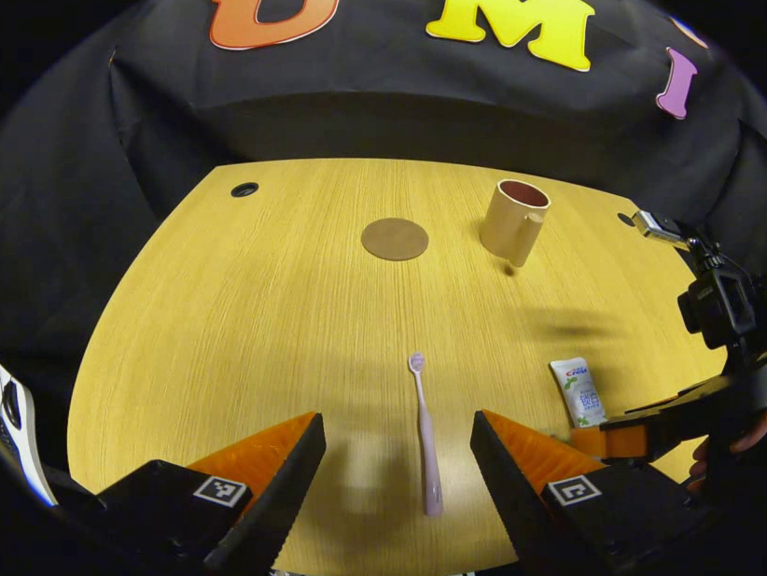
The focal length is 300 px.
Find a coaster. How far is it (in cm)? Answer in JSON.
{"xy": [395, 239], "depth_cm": 40.9}
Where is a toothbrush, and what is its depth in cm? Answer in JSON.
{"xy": [432, 491], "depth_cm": 20.4}
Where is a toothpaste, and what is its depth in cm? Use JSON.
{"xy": [569, 370], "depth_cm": 29.2}
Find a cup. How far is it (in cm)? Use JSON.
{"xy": [520, 203], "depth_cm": 33.8}
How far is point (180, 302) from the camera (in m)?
0.30
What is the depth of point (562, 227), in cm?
48.4
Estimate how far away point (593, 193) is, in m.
0.62
